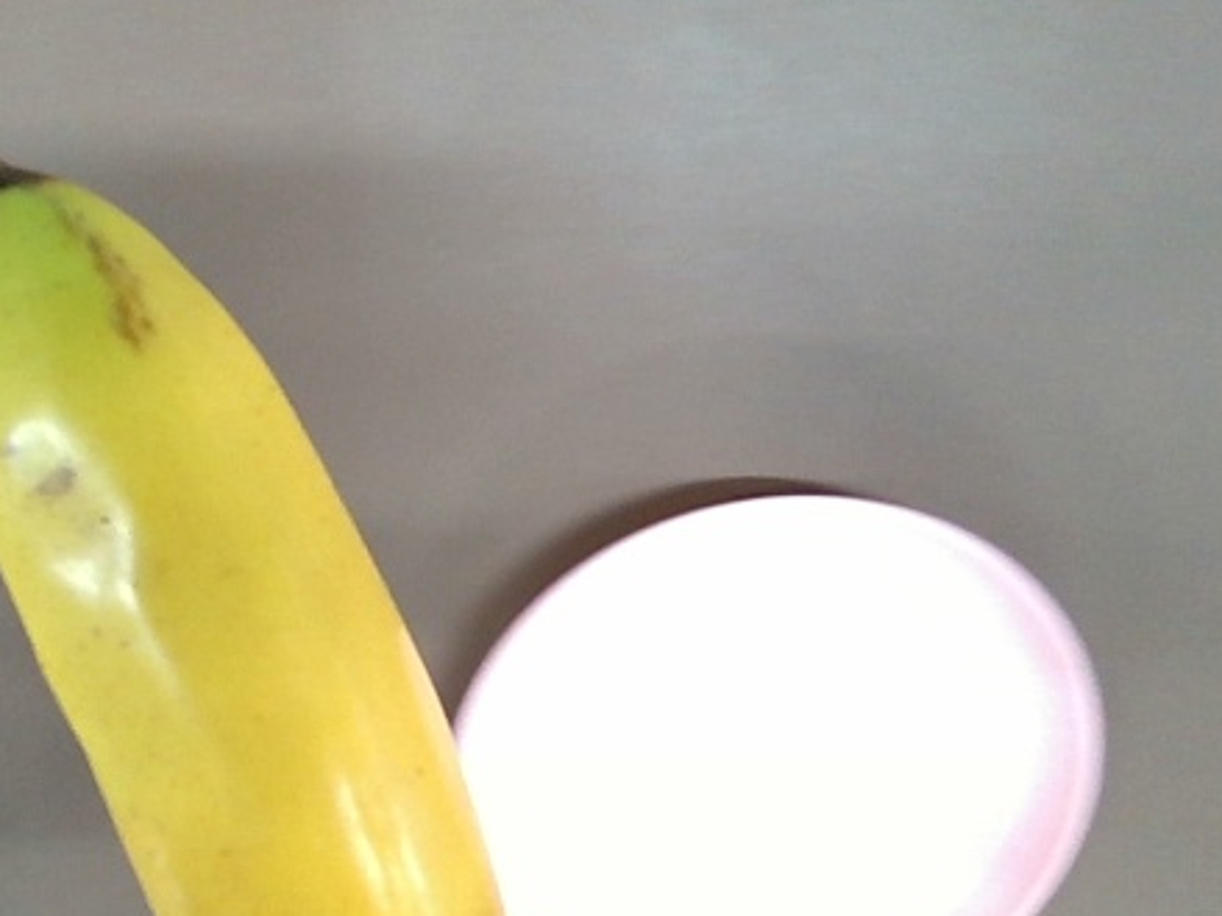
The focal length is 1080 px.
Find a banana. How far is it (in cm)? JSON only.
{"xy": [212, 625], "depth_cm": 10.4}
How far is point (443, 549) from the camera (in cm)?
32.6
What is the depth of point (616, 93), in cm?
27.9
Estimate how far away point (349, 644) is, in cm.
11.1
